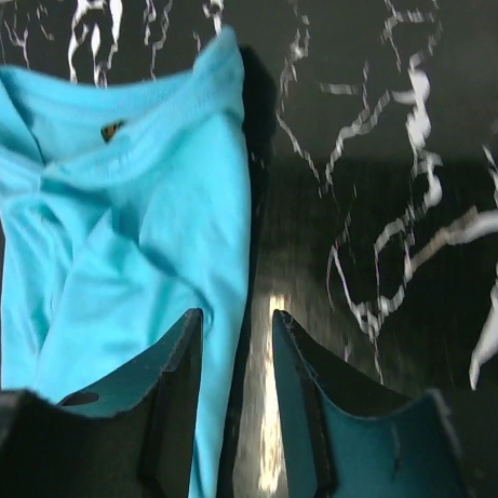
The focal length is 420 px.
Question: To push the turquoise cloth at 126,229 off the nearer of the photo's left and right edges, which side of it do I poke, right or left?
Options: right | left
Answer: right

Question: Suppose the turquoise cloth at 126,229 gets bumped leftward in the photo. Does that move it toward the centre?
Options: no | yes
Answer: no

